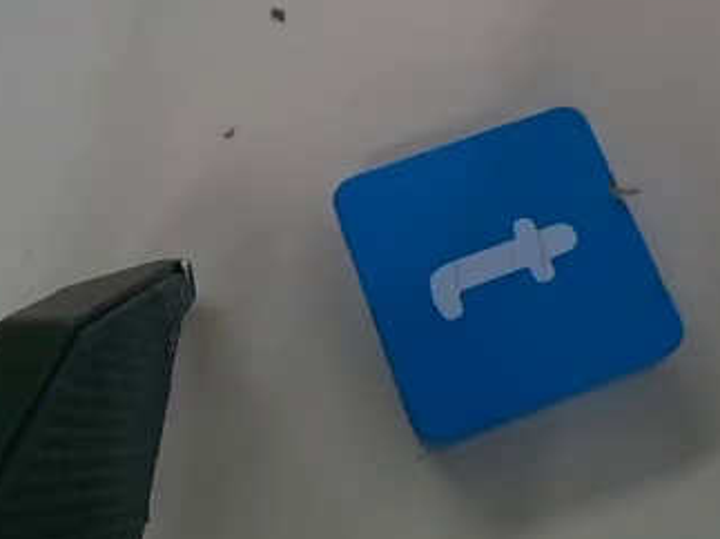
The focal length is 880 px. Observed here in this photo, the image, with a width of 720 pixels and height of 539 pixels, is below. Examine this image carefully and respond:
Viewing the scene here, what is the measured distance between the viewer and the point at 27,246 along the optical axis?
125 mm

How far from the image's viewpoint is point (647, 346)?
0.10 m

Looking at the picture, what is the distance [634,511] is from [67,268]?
80 millimetres

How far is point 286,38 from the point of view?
12.9 centimetres

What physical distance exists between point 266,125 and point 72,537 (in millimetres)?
67

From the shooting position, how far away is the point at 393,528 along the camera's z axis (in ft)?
0.35

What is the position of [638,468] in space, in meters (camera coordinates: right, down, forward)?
(0.034, 0.024, 0.106)

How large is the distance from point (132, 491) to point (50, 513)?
0.02 meters

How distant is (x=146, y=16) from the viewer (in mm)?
132

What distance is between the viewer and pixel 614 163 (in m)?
0.12

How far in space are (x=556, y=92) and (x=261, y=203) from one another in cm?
4.4

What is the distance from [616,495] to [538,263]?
0.03 metres

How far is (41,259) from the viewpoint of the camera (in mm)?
124

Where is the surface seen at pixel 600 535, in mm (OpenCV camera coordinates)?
(29, 32, 104)

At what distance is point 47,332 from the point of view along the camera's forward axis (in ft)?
0.25

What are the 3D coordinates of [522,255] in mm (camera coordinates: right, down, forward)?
(19, -2, 104)

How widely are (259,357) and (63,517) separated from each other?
0.148ft

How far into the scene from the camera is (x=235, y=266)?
0.12m
